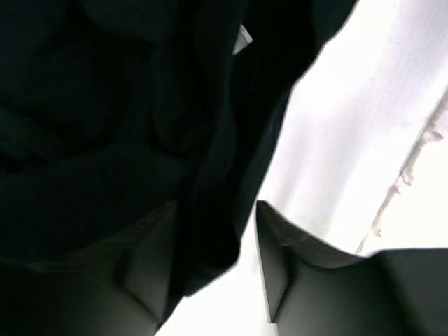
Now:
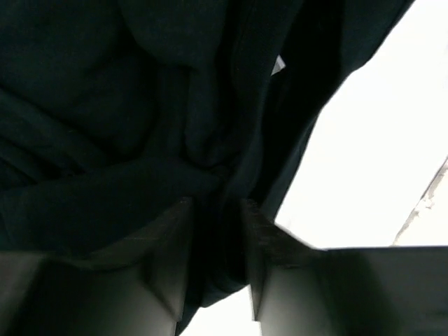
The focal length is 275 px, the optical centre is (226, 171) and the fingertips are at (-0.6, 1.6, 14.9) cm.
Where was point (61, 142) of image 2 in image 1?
[18, 133]
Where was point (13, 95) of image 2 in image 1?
out of view
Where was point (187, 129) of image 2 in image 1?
[155, 112]
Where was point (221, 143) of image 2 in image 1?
[191, 126]
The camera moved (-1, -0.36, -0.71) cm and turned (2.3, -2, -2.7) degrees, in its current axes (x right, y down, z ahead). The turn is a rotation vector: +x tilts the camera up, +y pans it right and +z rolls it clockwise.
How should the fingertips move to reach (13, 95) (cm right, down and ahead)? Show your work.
Match in image 1: out of view, so can't triangulate
Estimated depth ≈ 13.0 cm
Right of the camera ≈ -10.2 cm
Down from the camera ≈ -3.7 cm
From the fingertips = (right, down, depth) - fingertips = (-10.2, -3.7, 13.0) - (-0.6, 1.6, 14.9) = (-9.6, -5.3, -1.9) cm
Would closing now pinch that exact spot? no
